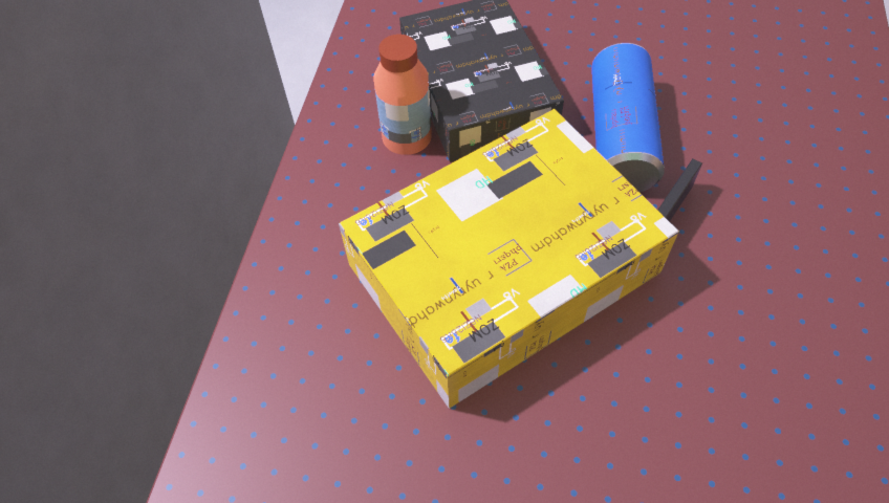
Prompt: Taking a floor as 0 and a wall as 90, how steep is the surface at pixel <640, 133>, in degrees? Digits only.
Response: 9

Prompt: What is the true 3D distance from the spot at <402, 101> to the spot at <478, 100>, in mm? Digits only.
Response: 72

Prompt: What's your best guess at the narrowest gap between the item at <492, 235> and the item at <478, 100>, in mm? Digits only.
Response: 21

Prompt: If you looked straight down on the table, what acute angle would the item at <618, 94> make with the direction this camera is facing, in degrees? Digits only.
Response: 6

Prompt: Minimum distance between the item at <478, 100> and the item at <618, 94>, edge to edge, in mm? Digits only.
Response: 28

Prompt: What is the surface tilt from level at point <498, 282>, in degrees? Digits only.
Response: 0

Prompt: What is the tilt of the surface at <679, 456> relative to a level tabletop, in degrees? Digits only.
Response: 0

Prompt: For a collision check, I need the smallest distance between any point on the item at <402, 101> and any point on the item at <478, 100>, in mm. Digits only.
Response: 4

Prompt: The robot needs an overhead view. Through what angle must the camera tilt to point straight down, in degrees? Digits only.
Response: 32

